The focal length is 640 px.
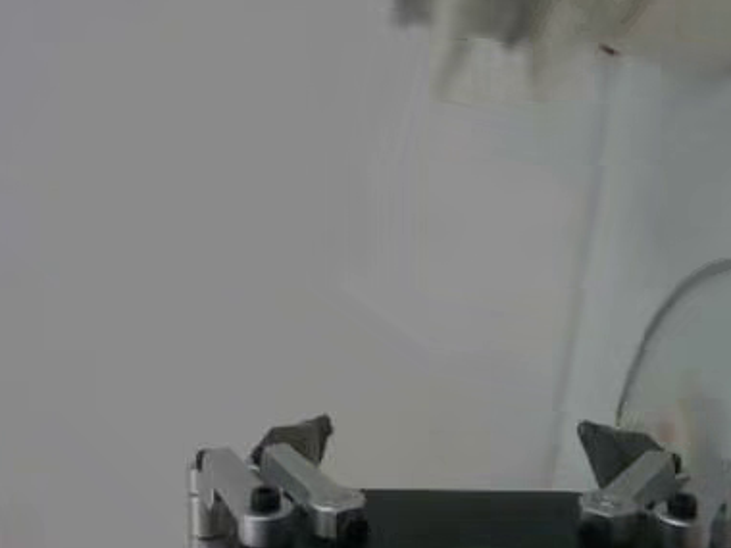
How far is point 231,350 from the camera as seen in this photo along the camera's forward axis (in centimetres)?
68.5

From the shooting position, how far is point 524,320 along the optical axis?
666 millimetres

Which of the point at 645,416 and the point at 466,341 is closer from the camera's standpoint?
the point at 645,416

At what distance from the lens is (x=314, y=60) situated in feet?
2.205

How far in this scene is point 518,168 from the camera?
663 millimetres

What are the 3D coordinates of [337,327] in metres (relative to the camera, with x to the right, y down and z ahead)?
(-0.028, 0.057, 0.677)

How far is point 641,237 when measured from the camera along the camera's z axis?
514 mm

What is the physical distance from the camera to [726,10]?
297 mm

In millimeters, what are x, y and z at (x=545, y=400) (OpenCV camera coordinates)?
(194, 137, 665)

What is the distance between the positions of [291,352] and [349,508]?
1.749 feet

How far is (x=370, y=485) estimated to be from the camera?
67.8 centimetres

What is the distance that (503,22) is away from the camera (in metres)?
0.340

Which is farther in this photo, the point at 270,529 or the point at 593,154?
the point at 593,154

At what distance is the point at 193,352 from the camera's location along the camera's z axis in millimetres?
687

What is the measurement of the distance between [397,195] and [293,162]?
0.114m

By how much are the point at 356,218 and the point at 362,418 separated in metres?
0.212

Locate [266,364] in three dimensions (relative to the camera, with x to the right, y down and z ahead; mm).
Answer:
(-103, 95, 683)

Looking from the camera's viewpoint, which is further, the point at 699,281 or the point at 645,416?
the point at 645,416

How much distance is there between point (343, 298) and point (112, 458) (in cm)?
29.6

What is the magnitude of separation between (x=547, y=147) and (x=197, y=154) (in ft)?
1.211

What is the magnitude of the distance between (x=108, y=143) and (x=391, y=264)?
31.9 cm

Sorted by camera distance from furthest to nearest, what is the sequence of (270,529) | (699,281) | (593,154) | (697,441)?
1. (593,154)
2. (699,281)
3. (697,441)
4. (270,529)

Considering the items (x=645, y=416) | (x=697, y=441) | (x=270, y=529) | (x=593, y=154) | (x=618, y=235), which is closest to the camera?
(x=270, y=529)
